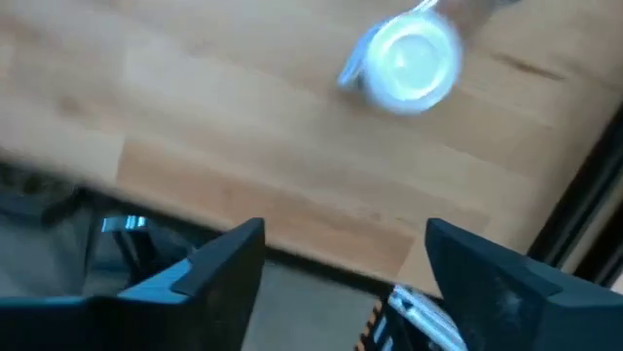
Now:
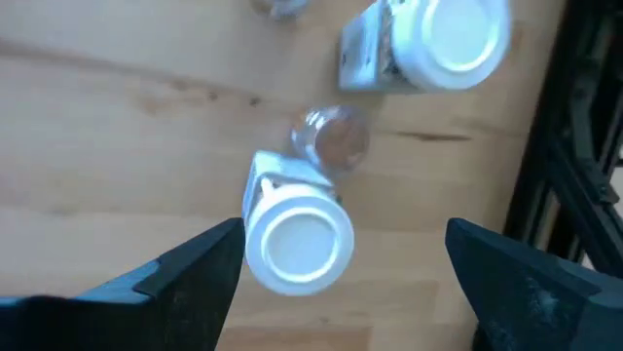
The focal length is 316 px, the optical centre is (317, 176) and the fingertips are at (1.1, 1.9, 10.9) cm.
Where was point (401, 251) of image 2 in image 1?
[463, 175]
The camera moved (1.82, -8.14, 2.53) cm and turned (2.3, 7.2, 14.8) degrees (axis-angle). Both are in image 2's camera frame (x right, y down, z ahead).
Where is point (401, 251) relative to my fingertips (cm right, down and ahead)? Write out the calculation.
Same point in image 1: (463, 175)
Lens distortion: small
Corrected for the turn = (463, 175) rotated by (-2.3, -7.2, -14.8) degrees = (414, 157)
Parallax in y = 157 − 251 = -94 px
Pixels from centre = 157 − 176 = -19 px
Depth = (focal length × move down − pixels from centre × move ahead) / parallax = (316 × (-8.14) − (-19) × 2.53) / (-94) = (-2572.24 − (-48.07)) / (-94) = -2524.17 / (-94) = 26.9 cm
Right of the camera = (x − centre x) × depth / focal length = (401 − 317) × 26.9 / 316 = 7.2 cm
Down from the camera = (y − centre y) × depth / focal length = (251 − 176) × 26.9 / 316 = 6.4 cm
From the fingertips = (right, down, depth) − fingertips = (7.2, 6.4, 26.9) − (1.1, 1.9, 10.9) = (6.1, 4.5, 16.0) cm
Between the fingers? no
